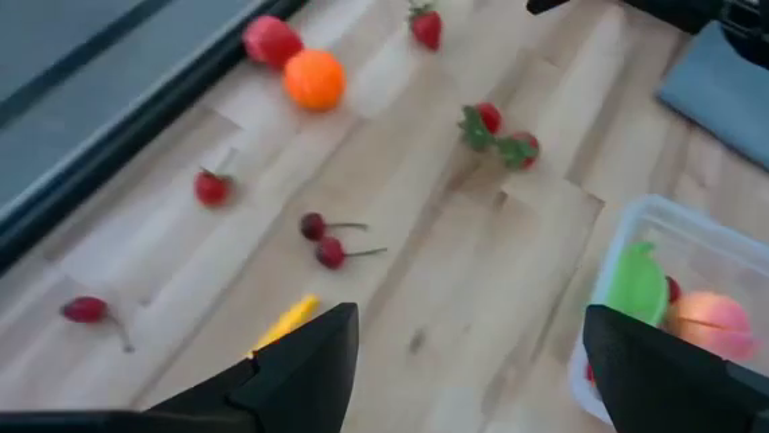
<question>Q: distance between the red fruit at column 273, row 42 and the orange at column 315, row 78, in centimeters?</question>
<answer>approx. 5.4 centimeters</answer>
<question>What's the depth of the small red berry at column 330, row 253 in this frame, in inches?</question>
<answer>approx. 12.8 inches</answer>
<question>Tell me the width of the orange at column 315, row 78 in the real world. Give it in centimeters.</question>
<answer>approx. 5.3 centimeters</answer>
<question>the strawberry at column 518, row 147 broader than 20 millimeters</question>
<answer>yes</answer>
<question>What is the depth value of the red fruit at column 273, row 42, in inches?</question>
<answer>approx. 15.0 inches</answer>
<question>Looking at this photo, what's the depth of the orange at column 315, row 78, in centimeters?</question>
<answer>approx. 37.2 centimeters</answer>
